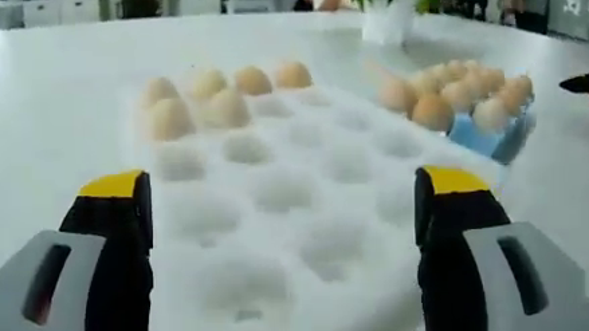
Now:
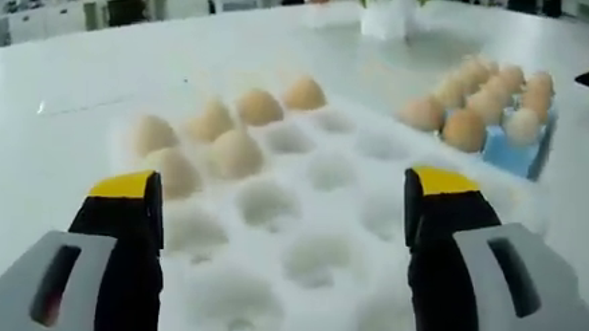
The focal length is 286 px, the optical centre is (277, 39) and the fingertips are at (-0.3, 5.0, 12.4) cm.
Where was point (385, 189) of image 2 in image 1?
[349, 150]
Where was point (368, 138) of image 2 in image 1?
[343, 114]
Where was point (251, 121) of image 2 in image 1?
[244, 92]
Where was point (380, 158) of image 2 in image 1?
[349, 128]
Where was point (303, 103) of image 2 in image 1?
[293, 82]
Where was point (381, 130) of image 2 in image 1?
[355, 108]
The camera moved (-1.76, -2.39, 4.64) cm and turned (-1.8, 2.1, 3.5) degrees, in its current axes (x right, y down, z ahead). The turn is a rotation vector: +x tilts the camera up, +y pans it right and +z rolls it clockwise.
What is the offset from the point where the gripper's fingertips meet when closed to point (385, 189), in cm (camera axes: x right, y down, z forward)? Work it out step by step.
Same point in image 1: (349, 150)
Lens distortion: too large to triangulate
Depth ≈ 15.9 cm
Right of the camera ≈ 7.1 cm
Down from the camera ≈ 9.9 cm
From the fingertips = (right, down, depth) - fingertips = (7.1, 9.9, 15.9) - (-0.3, 5.0, 12.4) = (7.4, 4.9, 3.5) cm
Between the fingers? no
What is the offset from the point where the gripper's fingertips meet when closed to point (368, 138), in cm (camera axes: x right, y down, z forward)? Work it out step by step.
Same point in image 1: (343, 114)
Lens distortion: too large to triangulate
Depth ≈ 21.9 cm
Right of the camera ≈ 7.5 cm
Down from the camera ≈ 8.3 cm
From the fingertips = (right, down, depth) - fingertips = (7.5, 8.3, 21.9) - (-0.3, 5.0, 12.4) = (7.8, 3.3, 9.5) cm
Between the fingers? no
